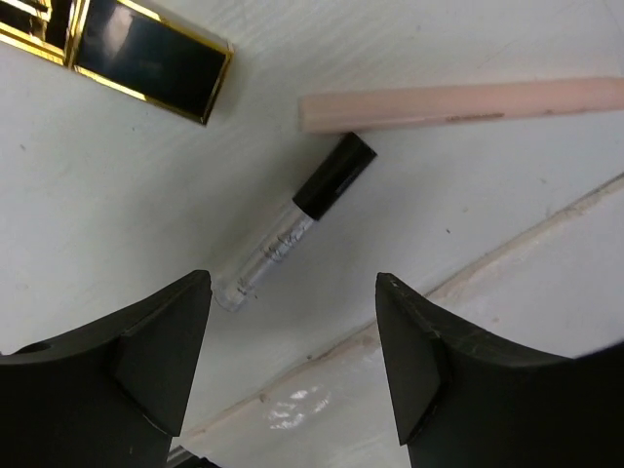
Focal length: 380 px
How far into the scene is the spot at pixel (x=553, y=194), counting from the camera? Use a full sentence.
Seen from the camera, the spot at pixel (x=553, y=194) lies at a depth of 18.1 cm.
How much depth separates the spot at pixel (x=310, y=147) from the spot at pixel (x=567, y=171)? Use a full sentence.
Compared with the spot at pixel (x=310, y=147), the spot at pixel (x=567, y=171) is farther from the lens by 3.0 cm.
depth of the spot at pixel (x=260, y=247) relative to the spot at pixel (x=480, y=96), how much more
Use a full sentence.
The range offset of the spot at pixel (x=260, y=247) beyond the spot at pixel (x=480, y=96) is 2.2 cm.
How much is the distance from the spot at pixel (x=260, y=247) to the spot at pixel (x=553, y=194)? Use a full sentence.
The segment joining the spot at pixel (x=260, y=247) and the spot at pixel (x=553, y=194) has a length of 14.1 cm.
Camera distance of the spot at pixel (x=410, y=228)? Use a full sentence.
The picture puts the spot at pixel (x=410, y=228) at a depth of 17.5 cm.
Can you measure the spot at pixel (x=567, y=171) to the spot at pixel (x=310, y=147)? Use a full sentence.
distance from the spot at pixel (x=567, y=171) to the spot at pixel (x=310, y=147) is roughly 12.3 cm
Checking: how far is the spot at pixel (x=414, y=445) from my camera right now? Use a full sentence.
The distance between the lens and the spot at pixel (x=414, y=445) is 9.5 cm.
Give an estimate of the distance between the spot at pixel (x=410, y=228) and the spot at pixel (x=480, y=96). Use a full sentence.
From the spot at pixel (x=410, y=228) to the spot at pixel (x=480, y=96) it is 6.1 cm.
